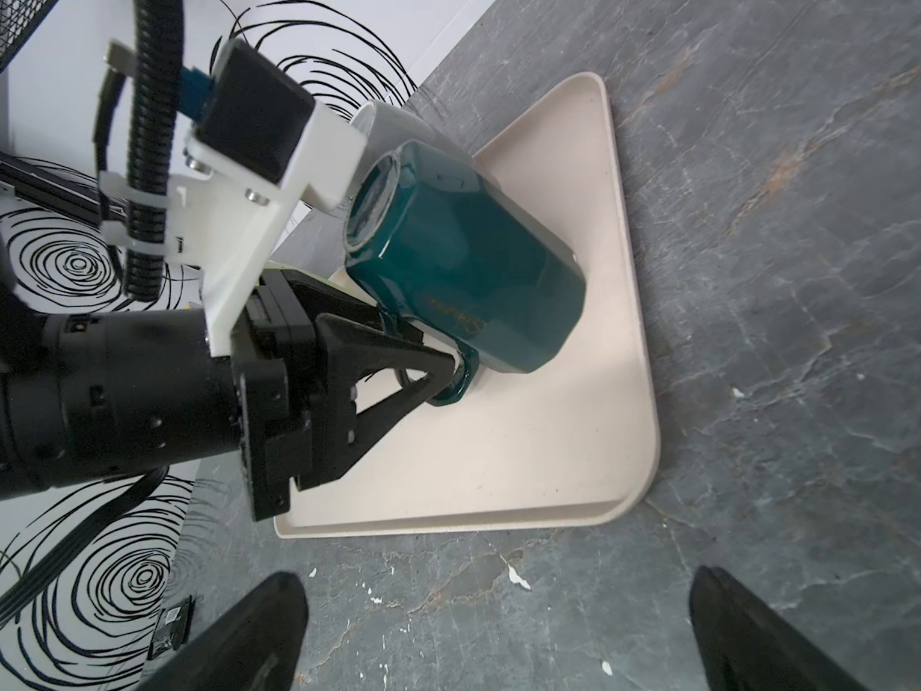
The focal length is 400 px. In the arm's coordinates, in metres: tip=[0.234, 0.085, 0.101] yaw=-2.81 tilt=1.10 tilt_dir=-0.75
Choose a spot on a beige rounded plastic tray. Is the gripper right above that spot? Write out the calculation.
Beige rounded plastic tray: pixel (556, 450)
Where the gripper would land: (665, 580)
Error right in the picture ≈ -0.046 m
Error up in the picture ≈ 0.056 m
Picture right, in the arm's axes = (cos(yaw), sin(yaw)) = (cos(-2.81), sin(-2.81)) = (-0.946, -0.326)
Picture up, in the arm's axes = (-sin(yaw), cos(yaw)) = (0.326, -0.946)
Move = error right × picture right + error up × picture up = -0.046 × (-0.946, -0.326) + 0.056 × (0.326, -0.946) = (0.062, -0.038) m
Goal = tip + move = (0.234, 0.085) + (0.062, -0.038) = (0.296, 0.047) m
Distance to move = √(0.062² + (-0.038)²) = 0.073 m
Lined up (within 0.02 m)? 0.073 ≥ 0.02, so no
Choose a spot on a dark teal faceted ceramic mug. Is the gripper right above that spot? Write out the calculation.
Dark teal faceted ceramic mug: pixel (469, 274)
Where the gripper would land: (665, 580)
Error right in the picture ≈ -0.041 m
Error up in the picture ≈ 0.118 m
Picture right, in the arm's axes = (cos(yaw), sin(yaw)) = (cos(-2.81), sin(-2.81)) = (-0.946, -0.326)
Picture up, in the arm's axes = (-sin(yaw), cos(yaw)) = (0.326, -0.946)
Move = error right × picture right + error up × picture up = -0.041 × (-0.946, -0.326) + 0.118 × (0.326, -0.946) = (0.077, -0.098) m
Goal = tip + move = (0.234, 0.085) + (0.077, -0.098) = (0.311, -0.013) m
Distance to move = √(0.077² + (-0.098)²) = 0.125 m
Lined up (within 0.02 m)? 0.125 ≥ 0.02, so no
